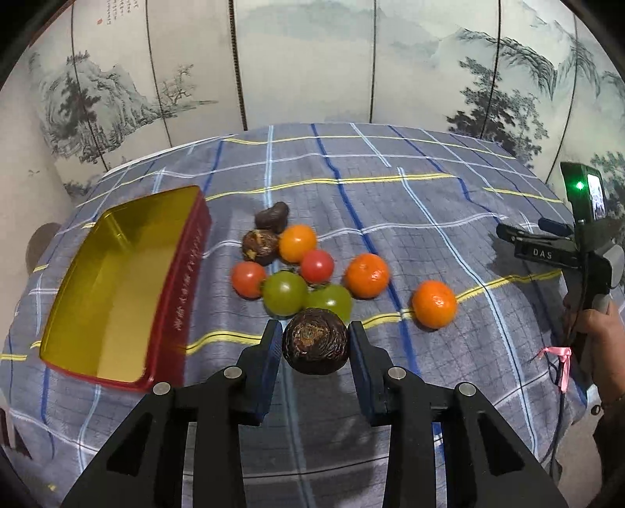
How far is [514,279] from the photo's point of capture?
0.678 ft

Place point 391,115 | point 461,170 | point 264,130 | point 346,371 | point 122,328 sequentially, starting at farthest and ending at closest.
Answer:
point 391,115 > point 264,130 > point 461,170 > point 122,328 > point 346,371

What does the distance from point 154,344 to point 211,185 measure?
290 millimetres

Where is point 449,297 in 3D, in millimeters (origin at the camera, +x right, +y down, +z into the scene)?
(109, 27, 169)

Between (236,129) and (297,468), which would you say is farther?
(236,129)

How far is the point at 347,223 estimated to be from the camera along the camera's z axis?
26.9 cm

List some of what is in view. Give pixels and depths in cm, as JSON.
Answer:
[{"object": "painted folding screen", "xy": [313, 63], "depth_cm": 62.6}, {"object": "dark brown wrinkled fruit", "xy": [315, 341], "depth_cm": 10.0}]

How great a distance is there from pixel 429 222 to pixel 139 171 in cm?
62.0

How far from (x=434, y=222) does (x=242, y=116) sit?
0.827 metres

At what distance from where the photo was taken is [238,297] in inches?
8.12

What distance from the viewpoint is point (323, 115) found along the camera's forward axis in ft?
2.613

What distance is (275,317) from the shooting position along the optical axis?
19.7cm

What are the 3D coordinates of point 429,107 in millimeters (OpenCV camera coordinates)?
(455, -616, 710)

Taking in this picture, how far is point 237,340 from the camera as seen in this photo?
0.566 feet

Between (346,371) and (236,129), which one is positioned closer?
(346,371)

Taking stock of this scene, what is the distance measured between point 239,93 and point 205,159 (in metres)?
0.519

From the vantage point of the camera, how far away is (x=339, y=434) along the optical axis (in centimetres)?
13.3

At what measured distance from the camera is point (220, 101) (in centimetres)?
73.2
